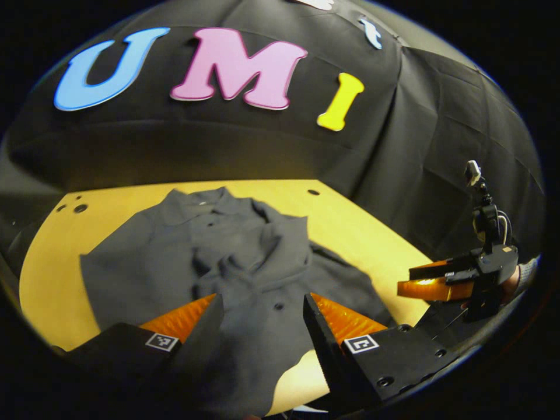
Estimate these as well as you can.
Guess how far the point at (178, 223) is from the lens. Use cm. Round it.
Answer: 40 cm
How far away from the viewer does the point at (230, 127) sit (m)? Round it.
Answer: 0.51 m
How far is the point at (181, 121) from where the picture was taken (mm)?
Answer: 414 mm
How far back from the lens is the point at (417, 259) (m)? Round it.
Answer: 0.51 m
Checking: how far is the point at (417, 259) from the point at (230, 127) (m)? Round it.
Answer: 0.81 m
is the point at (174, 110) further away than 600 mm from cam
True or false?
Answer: false
